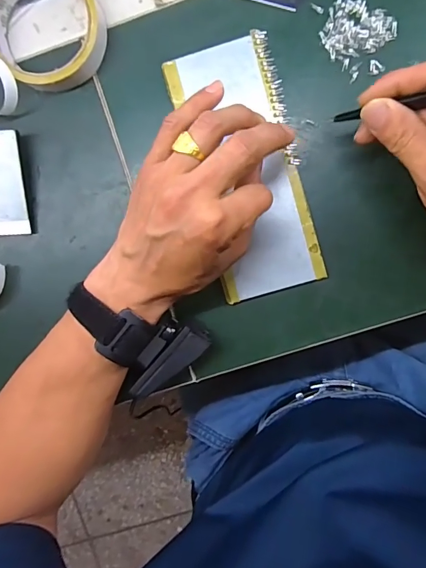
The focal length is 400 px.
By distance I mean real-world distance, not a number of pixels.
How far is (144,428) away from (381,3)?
3.571 feet

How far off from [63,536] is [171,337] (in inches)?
44.78

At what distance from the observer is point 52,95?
32.8 centimetres

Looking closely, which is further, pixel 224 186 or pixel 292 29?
pixel 292 29

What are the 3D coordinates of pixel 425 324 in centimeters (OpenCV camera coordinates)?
(25.8, 4.7, 47.2)

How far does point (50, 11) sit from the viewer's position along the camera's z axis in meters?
0.32

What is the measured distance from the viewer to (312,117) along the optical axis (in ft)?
1.01

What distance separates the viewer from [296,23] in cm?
30.3

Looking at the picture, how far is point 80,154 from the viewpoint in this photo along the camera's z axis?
1.101ft

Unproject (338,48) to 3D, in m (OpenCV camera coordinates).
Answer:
(0.099, -0.186, 0.298)

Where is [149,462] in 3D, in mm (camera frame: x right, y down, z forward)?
(-173, 491, 1150)

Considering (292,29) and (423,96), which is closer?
(423,96)

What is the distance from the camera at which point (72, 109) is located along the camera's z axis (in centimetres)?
33.0

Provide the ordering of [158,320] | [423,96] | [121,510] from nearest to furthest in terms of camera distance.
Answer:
[423,96], [158,320], [121,510]

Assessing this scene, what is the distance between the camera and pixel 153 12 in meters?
0.31

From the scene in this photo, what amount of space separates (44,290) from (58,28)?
0.22 m

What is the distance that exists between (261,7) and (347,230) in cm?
19.0

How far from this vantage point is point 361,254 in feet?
1.03

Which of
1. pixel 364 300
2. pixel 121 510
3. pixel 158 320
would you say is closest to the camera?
pixel 158 320

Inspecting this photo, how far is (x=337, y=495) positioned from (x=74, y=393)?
209 millimetres

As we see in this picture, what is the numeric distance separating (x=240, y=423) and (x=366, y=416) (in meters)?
0.15

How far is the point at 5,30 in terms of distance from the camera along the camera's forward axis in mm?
322

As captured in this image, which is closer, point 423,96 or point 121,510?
point 423,96
